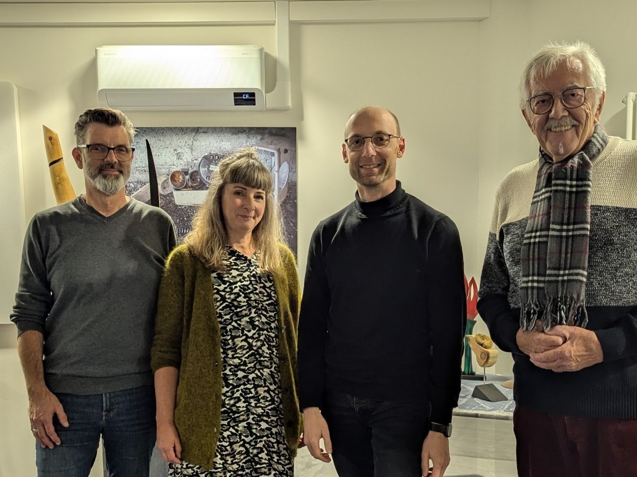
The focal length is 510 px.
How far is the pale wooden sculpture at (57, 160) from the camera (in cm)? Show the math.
Edges: (45, 125), (67, 202)
Actual size ≈ 36.4 cm
Apparent size = √((67 − 45)² + (202 − 125)²) = 80 px
Distance from the camera = focal length × actual size / apparent size = 510 × 36.4 / 80 = 232.1 cm
